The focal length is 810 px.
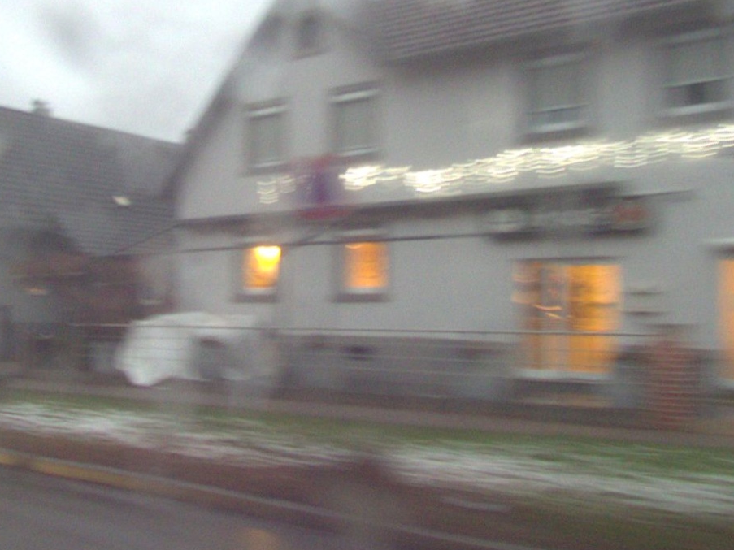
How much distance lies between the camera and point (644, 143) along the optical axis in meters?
14.7

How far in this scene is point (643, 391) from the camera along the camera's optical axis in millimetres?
11488

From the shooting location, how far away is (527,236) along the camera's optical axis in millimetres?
15494

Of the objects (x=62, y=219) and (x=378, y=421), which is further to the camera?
(x=62, y=219)

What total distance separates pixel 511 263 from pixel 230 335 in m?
5.53

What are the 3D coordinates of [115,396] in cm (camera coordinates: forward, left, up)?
(1315, 423, -200)

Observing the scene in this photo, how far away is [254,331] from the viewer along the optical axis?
16188mm

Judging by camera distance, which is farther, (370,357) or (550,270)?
(370,357)

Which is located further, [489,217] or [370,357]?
[370,357]

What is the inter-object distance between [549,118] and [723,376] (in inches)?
202

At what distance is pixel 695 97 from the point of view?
1439 centimetres

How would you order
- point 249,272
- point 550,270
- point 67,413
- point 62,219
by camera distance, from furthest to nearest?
point 62,219, point 249,272, point 550,270, point 67,413

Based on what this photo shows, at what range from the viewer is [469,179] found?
16073 mm

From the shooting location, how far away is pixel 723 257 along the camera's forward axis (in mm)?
14101

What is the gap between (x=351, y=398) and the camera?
13253mm

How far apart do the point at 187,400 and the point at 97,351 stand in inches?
182

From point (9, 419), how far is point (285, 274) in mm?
8999

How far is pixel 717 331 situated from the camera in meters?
14.1

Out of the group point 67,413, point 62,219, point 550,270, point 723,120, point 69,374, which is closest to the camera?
point 67,413

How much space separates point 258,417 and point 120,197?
21160 millimetres

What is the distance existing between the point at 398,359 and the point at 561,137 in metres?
5.03

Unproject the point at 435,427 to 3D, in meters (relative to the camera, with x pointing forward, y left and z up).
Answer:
(10.26, -0.81, -1.84)

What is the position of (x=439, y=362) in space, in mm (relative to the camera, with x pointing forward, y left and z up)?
(16133, -1334, -1658)
